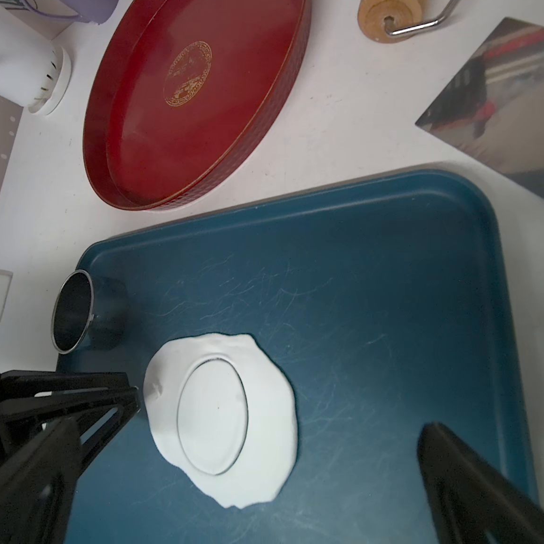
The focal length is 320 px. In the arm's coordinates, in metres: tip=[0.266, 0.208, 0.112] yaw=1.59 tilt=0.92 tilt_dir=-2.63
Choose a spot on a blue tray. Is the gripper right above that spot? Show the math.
Blue tray: at (360, 276)
Going straight down, the gripper lands at: (358, 407)
Gap right in the image ≈ 0.007 m
Gap up in the image ≈ 0.069 m
Image right, in the arm's axes = (cos(yaw), sin(yaw)) = (cos(1.59), sin(1.59)) = (-0.019, 1.000)
Image up, in the arm's axes = (-sin(yaw), cos(yaw)) = (-1.000, -0.019)
Move = gap right × image right + gap up × image up = 0.007 × (-0.019, 1.000) + 0.069 × (-1.000, -0.019) = (-0.069, 0.006) m
Target = tip + move = (0.266, 0.208) + (-0.069, 0.006) = (0.197, 0.214) m
Length of the move = √((-0.069)² + 0.006²) = 0.069 m
Lined up (within 0.02 m)? 0.069 ≥ 0.02, so no
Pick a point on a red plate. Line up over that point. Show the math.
Red plate: at (206, 50)
Going straight down, the gripper lands at: (358, 407)
Gap right in the image ≈ -0.129 m
Gap up in the image ≈ 0.312 m
Image right, in the arm's axes = (cos(yaw), sin(yaw)) = (cos(1.59), sin(1.59)) = (-0.019, 1.000)
Image up, in the arm's axes = (-sin(yaw), cos(yaw)) = (-1.000, -0.019)
Move = gap right × image right + gap up × image up = -0.129 × (-0.019, 1.000) + 0.312 × (-1.000, -0.019) = (-0.310, -0.135) m
Target = tip + move = (0.266, 0.208) + (-0.310, -0.135) = (-0.044, 0.073) m
Length of the move = √((-0.310)² + (-0.135)²) = 0.338 m
Lined up before the move (within 0.02 m)? 0.338 ≥ 0.02, so no
